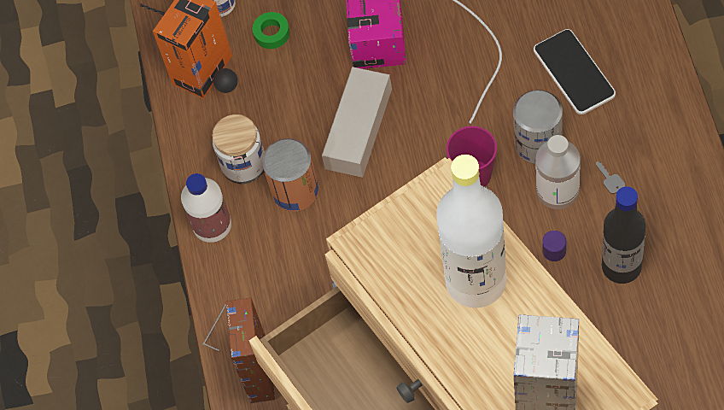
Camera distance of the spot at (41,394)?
The depth of the spot at (41,394) is 12.2 feet.
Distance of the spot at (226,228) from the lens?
The depth of the spot at (226,228) is 9.3 feet.
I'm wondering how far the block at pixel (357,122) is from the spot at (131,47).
The distance of the spot at (131,47) from the block at pixel (357,122) is about 4.4 feet.
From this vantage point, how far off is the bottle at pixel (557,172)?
As far as I can tell, the bottle at pixel (557,172) is 8.9 feet from the camera.
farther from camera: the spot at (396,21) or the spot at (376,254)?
Of the spot at (396,21) and the spot at (376,254), the one with the larger depth is the spot at (396,21).
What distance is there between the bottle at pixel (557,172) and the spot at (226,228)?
The bottle at pixel (557,172) and the spot at (226,228) are 1.7 feet apart.
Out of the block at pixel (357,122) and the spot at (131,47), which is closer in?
Between the spot at (131,47) and the block at pixel (357,122), the nearer to the camera turns out to be the block at pixel (357,122).
